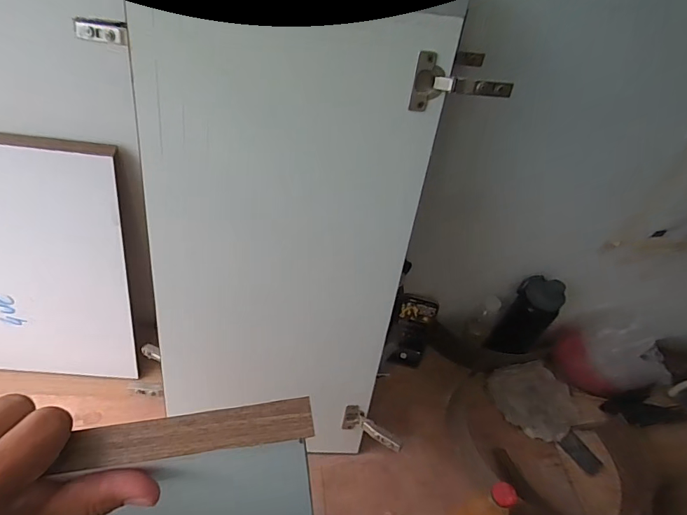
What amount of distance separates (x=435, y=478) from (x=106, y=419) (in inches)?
24.19

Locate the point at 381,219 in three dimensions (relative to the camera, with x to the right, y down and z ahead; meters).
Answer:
(0.051, -0.053, 0.576)

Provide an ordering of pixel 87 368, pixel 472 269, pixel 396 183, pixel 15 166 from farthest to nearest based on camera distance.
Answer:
pixel 472 269, pixel 87 368, pixel 15 166, pixel 396 183

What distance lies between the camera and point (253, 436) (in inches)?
8.59

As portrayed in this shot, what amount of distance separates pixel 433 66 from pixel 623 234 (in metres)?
0.557

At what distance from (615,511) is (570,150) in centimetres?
70.6

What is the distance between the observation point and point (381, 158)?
0.549 m

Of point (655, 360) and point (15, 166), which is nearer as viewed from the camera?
point (15, 166)

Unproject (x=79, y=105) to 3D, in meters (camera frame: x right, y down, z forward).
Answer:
(-0.572, -0.330, 0.841)

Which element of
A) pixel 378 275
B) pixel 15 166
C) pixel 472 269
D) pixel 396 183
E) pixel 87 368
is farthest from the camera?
pixel 472 269

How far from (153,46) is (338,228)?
1.065ft

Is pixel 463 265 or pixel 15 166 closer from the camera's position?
pixel 15 166

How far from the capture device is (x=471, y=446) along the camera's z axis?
0.747m

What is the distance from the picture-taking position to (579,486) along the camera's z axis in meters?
0.799

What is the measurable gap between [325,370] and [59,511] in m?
0.512

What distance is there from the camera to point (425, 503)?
729 mm

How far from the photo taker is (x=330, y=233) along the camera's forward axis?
24.10 inches

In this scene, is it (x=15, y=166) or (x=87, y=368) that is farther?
(x=87, y=368)

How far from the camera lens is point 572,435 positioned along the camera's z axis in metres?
0.870

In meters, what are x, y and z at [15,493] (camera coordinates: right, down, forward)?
(-0.150, 0.108, 0.175)

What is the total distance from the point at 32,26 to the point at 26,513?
899 mm

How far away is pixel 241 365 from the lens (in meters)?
0.677

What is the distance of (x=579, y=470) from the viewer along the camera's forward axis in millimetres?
820
